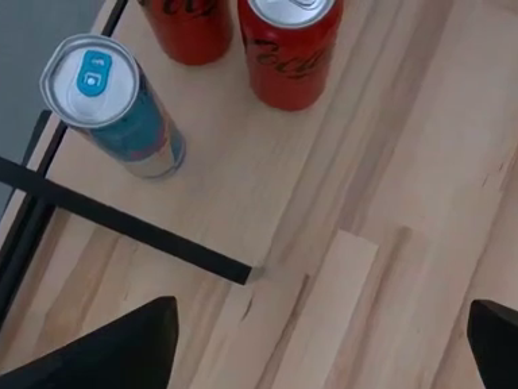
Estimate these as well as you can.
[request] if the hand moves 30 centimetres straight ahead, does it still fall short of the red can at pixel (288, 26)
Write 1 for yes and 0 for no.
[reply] 0
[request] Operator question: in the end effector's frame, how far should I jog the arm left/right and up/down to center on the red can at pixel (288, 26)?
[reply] left: 15 millimetres; up: 89 millimetres
